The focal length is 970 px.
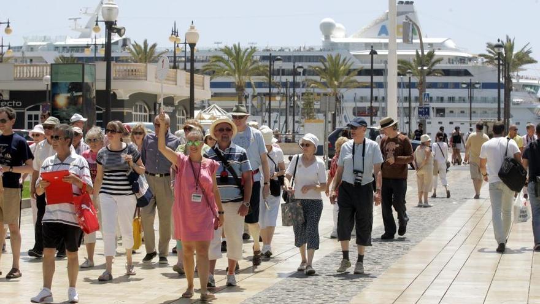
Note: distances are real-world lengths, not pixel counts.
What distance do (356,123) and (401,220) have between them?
343cm

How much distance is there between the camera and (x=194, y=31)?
30.8 metres

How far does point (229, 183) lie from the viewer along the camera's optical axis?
9.78 meters

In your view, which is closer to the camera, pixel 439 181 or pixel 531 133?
pixel 531 133

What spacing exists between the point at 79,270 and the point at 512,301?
4858mm

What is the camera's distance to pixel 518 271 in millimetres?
10680

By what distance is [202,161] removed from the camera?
880 centimetres

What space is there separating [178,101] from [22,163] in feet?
160

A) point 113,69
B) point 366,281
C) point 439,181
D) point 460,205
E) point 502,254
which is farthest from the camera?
point 113,69

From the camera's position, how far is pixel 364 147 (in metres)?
11.2

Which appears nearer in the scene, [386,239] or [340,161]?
[340,161]

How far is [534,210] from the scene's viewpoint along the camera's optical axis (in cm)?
1268

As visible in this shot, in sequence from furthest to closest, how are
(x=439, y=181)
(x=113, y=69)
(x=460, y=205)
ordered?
1. (x=113, y=69)
2. (x=439, y=181)
3. (x=460, y=205)

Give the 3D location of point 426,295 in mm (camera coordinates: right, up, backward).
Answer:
(1470, -1346, -9125)

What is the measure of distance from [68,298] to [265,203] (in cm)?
339

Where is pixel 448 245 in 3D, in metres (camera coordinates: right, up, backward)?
(2.44, -1.29, -13.27)

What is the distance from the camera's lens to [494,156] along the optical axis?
12945 millimetres

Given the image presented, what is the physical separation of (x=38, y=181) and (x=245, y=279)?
8.08 ft

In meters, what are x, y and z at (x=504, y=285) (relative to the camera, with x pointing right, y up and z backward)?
(2.35, -1.33, -9.69)

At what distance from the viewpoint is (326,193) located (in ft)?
36.8

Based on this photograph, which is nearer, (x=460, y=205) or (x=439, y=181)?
(x=460, y=205)

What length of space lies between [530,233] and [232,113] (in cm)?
607

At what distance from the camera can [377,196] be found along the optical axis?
443 inches
